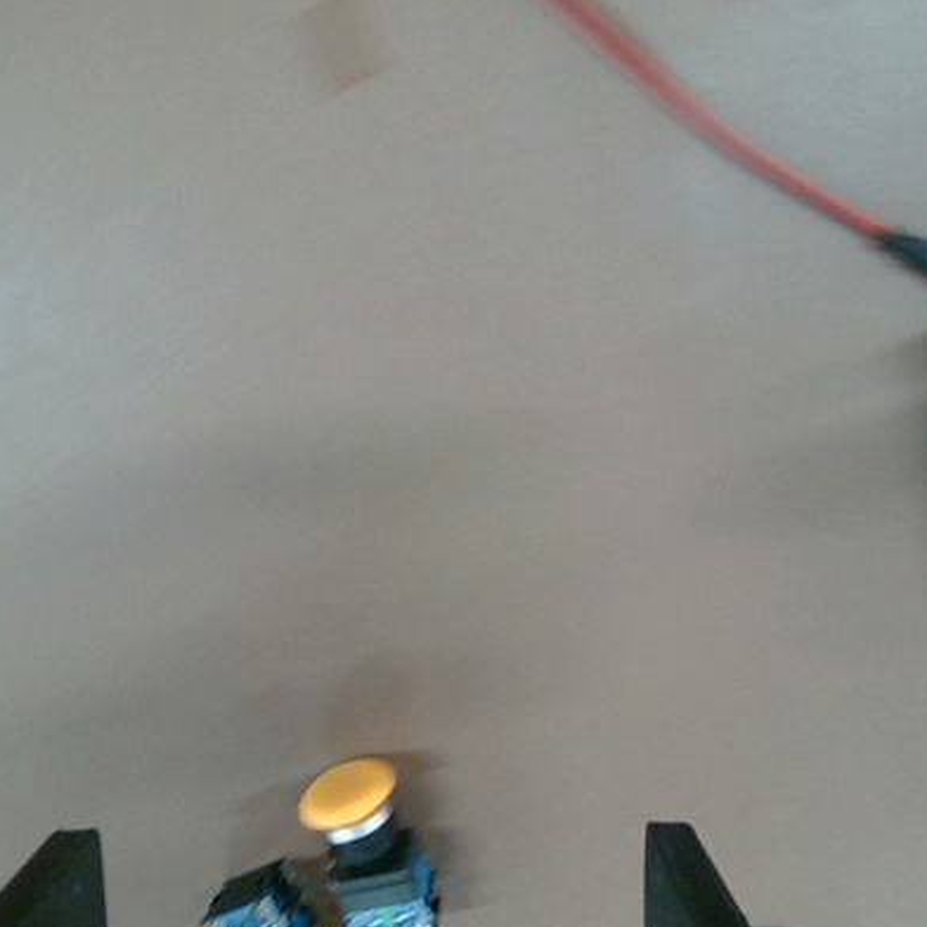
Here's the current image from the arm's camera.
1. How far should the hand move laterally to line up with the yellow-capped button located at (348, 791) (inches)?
1.0 in to the left.
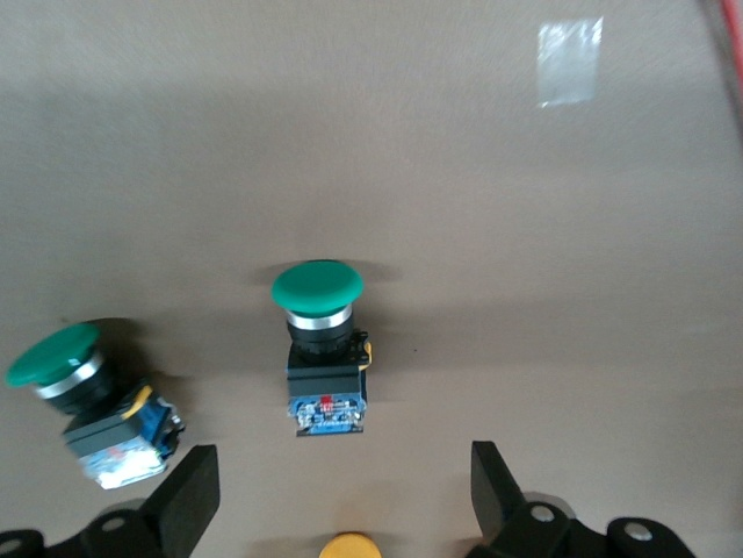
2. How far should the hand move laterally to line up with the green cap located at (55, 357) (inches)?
5.1 in to the left.
